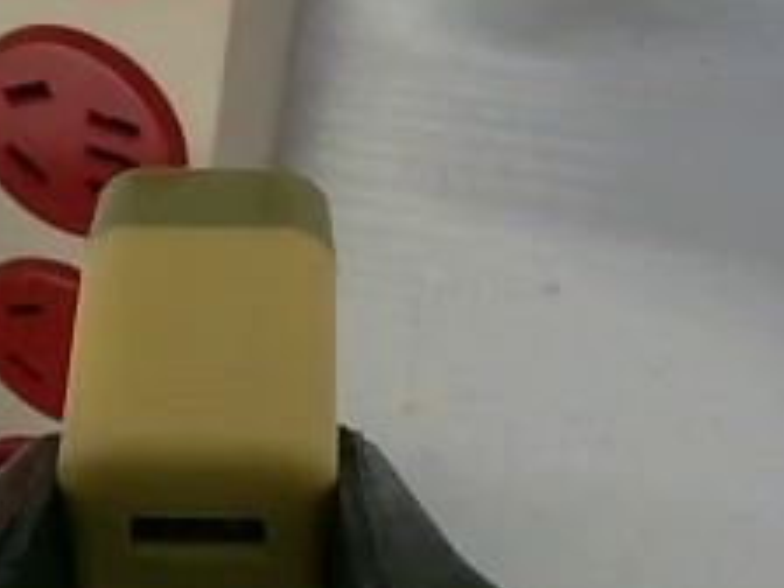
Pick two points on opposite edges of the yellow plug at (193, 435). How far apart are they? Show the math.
True span ≈ 2.5 cm
Opposite edges: (64, 435), (334, 435)
Apparent span = 334 − 64 = 270 px
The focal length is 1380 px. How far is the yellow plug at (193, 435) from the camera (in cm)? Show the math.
Distance = focal length × true span / apparent span = 1380 × 2.5 / 270 = 12.8 cm
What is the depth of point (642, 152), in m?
0.206
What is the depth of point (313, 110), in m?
0.225
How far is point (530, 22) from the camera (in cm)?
20.0
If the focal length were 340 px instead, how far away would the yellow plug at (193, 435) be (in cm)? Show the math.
Distance = focal length × true span / apparent span = 340 × 2.5 / 270 = 3.1 cm
